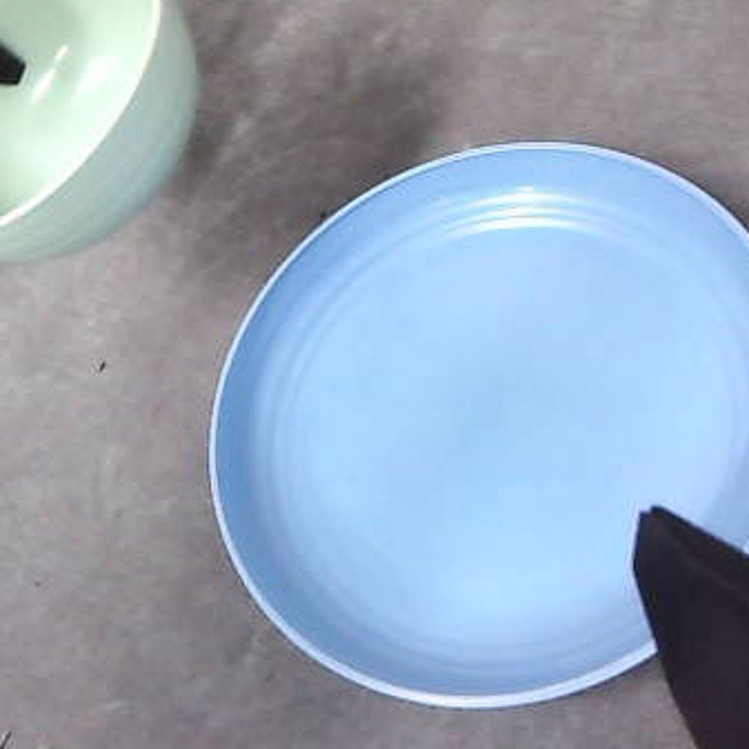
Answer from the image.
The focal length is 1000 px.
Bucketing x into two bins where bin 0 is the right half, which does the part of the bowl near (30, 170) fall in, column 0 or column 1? column 1
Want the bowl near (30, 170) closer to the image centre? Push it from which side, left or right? left
